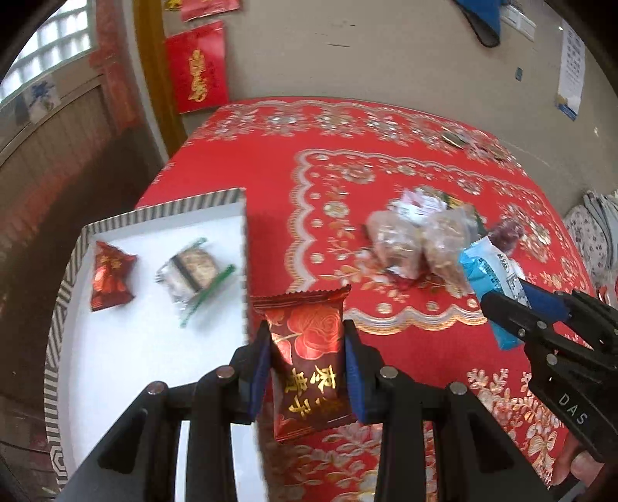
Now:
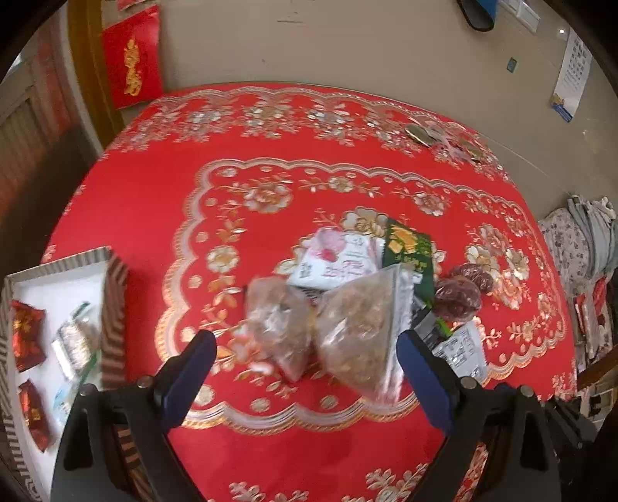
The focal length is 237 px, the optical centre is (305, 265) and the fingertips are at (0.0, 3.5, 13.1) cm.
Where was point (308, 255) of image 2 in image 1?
[402, 203]
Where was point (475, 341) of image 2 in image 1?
[519, 275]
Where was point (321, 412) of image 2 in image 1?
[428, 314]
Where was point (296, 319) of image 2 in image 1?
[411, 232]
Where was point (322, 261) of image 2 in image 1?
[413, 206]
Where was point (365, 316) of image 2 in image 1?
[454, 229]
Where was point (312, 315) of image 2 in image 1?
[419, 231]
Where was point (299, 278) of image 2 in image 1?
[401, 215]
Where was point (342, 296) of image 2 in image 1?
[436, 217]
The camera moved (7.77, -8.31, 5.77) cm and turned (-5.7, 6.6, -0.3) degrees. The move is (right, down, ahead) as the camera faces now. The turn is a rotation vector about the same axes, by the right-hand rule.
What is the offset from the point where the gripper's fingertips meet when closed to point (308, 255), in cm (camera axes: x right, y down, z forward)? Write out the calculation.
Match in image 1: (402, 203)
Lens distortion: too large to triangulate
Depth ≈ 18.2 cm
Right of the camera = (x - centre x) * depth / focal length = (308 - 305) * 18.2 / 237 = 0.2 cm
Down from the camera = (y - centre y) * depth / focal length = (255 - 265) * 18.2 / 237 = -0.8 cm
From the fingertips = (right, down, depth) - fingertips = (0.2, -0.8, 18.2) - (0.0, 3.5, 13.1) = (0.2, -4.3, 5.1) cm
Between the fingers? no
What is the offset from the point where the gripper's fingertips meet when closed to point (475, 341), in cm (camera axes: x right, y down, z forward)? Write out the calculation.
Match in image 1: (519, 275)
Lens distortion: too large to triangulate
Depth ≈ 17.8 cm
Right of the camera ≈ 16.4 cm
Down from the camera ≈ 7.3 cm
From the fingertips = (right, down, depth) - fingertips = (16.4, 7.3, 17.8) - (0.0, 3.5, 13.1) = (16.4, 3.8, 4.7) cm
Between the fingers? no
